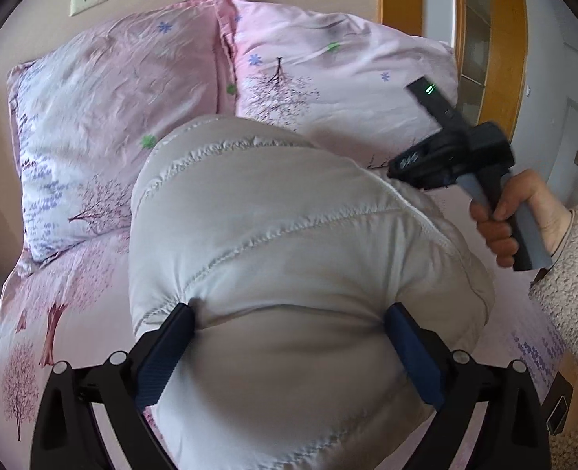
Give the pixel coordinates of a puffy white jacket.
(285, 238)

